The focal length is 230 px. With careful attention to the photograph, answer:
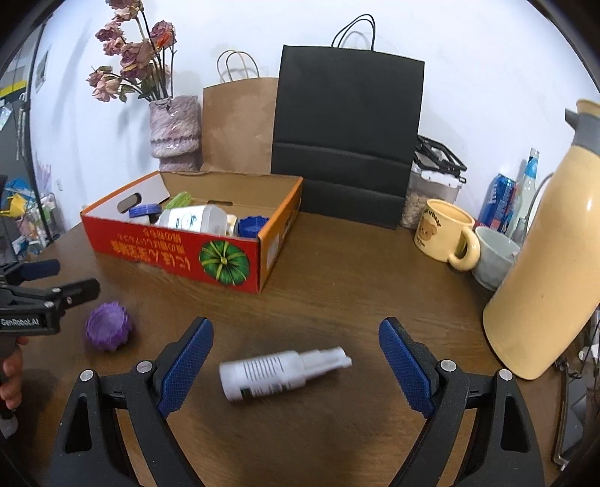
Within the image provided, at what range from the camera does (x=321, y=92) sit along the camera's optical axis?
12.31 inches

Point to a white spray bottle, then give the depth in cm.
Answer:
[279,373], 14.4 cm

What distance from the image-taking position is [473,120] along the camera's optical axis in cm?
32.3

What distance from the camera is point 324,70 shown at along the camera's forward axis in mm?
291

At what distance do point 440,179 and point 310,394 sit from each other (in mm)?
377

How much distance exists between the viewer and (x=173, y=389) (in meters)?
0.063

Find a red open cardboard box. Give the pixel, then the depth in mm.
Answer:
(176, 255), 230 mm

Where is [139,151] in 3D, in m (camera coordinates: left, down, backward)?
(0.519, -0.337, -0.571)

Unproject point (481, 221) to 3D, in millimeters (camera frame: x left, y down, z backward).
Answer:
(-448, -80, -424)

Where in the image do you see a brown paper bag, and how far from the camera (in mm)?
[240,124], 410 mm

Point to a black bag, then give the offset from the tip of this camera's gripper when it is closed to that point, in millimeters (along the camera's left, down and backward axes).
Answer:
[345,131], offset (-79, -239, -208)

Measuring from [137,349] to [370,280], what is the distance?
0.887 feet

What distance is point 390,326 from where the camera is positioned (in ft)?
0.323

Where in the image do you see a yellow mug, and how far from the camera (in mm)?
(444, 234), 298 mm

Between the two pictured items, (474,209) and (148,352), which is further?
(474,209)

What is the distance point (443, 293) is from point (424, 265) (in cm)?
6.3

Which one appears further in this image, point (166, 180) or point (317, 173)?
point (166, 180)

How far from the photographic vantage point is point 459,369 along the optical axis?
2.47 inches

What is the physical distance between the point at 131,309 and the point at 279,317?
0.543 feet

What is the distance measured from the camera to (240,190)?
0.411 meters

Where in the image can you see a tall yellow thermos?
(551, 262)

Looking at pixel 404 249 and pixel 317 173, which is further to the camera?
pixel 317 173

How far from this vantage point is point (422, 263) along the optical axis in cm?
31.3
